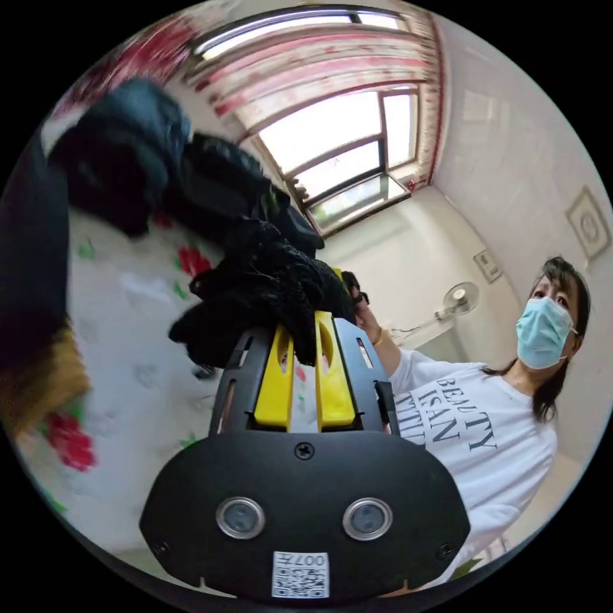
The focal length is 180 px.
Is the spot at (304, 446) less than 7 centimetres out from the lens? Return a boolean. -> true
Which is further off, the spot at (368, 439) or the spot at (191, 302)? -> The spot at (191, 302), I'd say.
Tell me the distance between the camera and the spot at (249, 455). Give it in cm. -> Close to 4.4 centimetres.
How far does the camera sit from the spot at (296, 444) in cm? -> Roughly 4.9 centimetres from the viewpoint.
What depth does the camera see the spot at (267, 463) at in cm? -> Looks like 4.3 centimetres.
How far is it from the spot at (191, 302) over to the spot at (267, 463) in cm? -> Somewhere around 56.9 centimetres.
